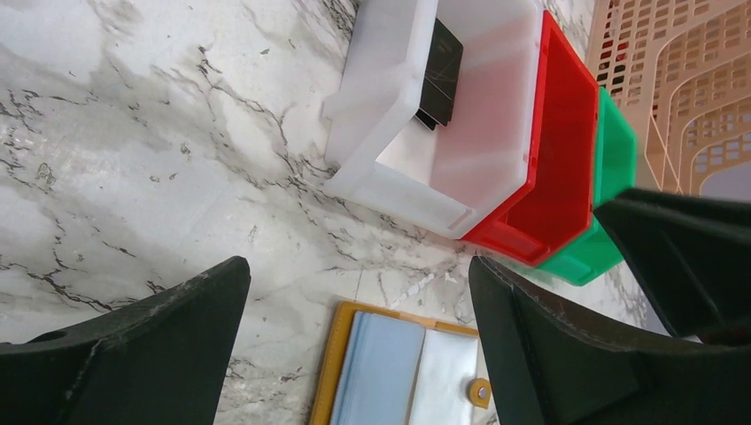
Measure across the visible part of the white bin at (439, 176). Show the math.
Real span ~ 14.1 cm
Edge pixels: (324, 102), (531, 123)
Span in pixels = sqrt((531 - 324)**2 + (123 - 102)**2) = 208 px
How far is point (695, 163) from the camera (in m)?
0.695
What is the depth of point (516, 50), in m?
0.280
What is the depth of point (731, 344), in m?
0.189
